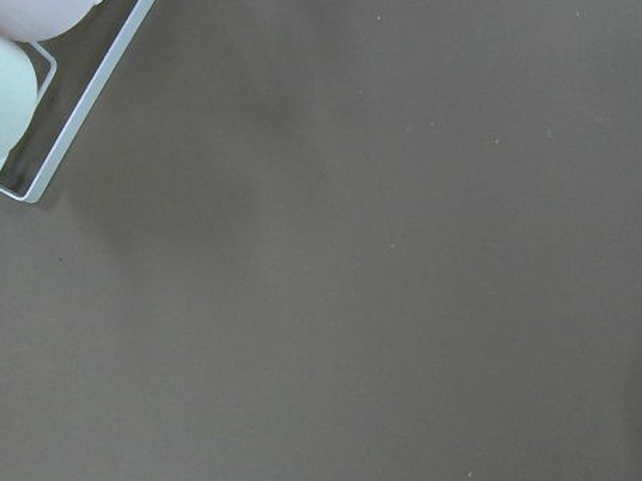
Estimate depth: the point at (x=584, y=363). about 0.386 m
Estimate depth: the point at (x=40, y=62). about 0.425 m
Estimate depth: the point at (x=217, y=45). about 0.422 m
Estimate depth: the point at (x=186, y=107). about 0.420 m
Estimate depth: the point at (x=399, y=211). about 0.403 m
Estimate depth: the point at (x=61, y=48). about 0.427 m
